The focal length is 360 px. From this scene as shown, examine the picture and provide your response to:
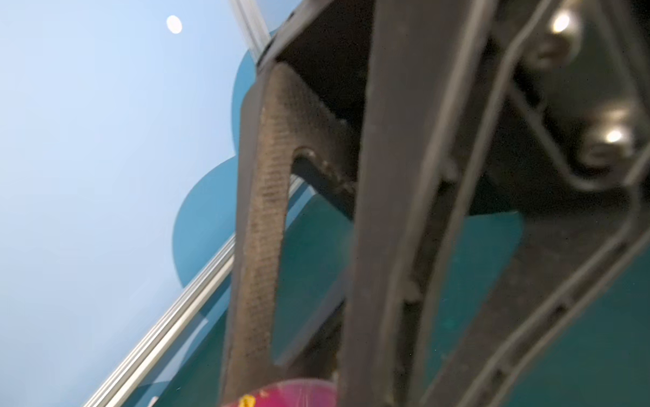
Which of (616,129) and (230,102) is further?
(230,102)

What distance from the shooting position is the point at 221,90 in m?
0.644

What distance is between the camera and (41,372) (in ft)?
1.309

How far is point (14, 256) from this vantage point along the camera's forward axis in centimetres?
39.0

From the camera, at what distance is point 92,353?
447mm

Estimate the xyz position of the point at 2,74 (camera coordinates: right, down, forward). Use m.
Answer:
(-0.363, -0.134, 0.399)

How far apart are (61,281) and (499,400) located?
51.7cm

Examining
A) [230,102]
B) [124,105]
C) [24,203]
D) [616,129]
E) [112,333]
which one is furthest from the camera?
[230,102]

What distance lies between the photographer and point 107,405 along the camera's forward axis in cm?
42.1

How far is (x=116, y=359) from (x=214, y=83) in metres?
0.438

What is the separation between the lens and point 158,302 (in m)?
0.526

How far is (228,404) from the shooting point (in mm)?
70

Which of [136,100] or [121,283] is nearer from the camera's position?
[121,283]

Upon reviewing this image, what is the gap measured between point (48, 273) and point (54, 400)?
0.152m

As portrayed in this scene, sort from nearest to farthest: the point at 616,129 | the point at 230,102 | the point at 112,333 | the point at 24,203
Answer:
the point at 616,129, the point at 24,203, the point at 112,333, the point at 230,102

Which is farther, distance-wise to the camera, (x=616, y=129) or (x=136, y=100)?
(x=136, y=100)

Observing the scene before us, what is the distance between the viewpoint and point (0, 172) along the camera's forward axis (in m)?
0.388

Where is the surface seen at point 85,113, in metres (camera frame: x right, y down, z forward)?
(-0.314, -0.107, 0.466)

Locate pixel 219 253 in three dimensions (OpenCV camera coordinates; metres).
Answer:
(-0.182, 0.083, 0.602)

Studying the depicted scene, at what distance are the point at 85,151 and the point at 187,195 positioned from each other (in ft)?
0.515

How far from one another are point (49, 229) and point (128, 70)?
23.2cm

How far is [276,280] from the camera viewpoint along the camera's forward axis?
0.078 meters

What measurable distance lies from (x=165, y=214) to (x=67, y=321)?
0.190m
